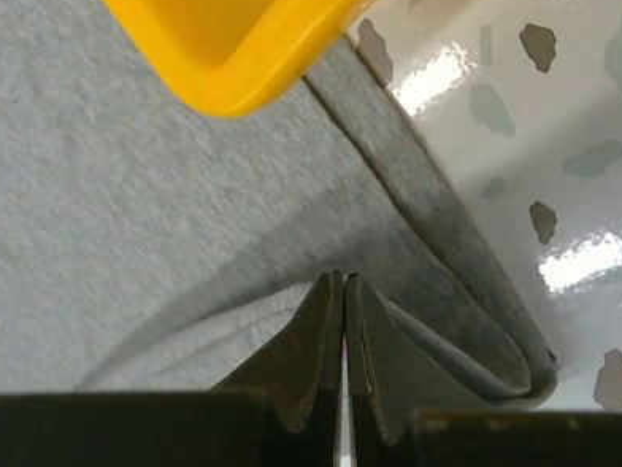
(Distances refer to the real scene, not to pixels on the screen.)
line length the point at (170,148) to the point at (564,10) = 15.5 centimeters
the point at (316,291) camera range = 13.0 centimeters
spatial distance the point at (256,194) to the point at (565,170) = 11.2 centimeters
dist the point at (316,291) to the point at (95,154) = 17.9 centimeters
